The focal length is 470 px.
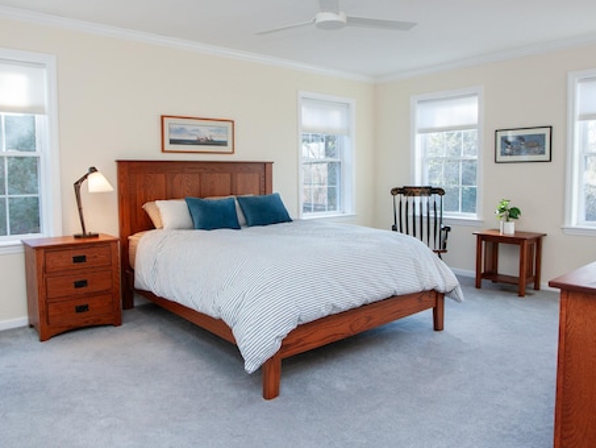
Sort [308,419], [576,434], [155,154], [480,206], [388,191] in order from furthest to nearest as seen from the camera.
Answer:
[388,191], [480,206], [155,154], [308,419], [576,434]

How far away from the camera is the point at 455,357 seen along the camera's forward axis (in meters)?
3.12

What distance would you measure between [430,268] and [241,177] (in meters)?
2.35

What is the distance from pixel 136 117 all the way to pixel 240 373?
2.62 m

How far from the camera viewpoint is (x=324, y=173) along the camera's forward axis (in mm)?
6025

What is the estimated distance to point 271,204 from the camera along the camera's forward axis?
4.60 metres

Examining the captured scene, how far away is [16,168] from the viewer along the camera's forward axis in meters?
3.76

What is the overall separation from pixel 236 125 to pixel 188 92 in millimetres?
623

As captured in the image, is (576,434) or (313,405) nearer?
(576,434)

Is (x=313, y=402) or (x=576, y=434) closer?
(x=576, y=434)

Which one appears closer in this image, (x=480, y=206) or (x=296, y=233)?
(x=296, y=233)

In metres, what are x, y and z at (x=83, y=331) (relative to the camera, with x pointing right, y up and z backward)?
(-1.67, -0.83, -3.65)

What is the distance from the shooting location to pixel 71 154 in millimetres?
3934

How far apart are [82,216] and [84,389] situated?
5.20 feet

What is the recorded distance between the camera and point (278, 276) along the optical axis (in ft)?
8.59

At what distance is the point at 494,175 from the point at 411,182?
3.55 ft

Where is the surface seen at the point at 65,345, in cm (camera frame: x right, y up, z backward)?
(-166, -86, -334)

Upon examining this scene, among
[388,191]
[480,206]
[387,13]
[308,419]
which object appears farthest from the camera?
[388,191]

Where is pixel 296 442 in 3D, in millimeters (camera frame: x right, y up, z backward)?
(-7, -991, -2163)

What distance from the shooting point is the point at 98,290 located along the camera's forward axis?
3.65m

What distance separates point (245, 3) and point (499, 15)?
2.07 m

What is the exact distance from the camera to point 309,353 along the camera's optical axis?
3195mm

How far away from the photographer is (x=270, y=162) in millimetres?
5236
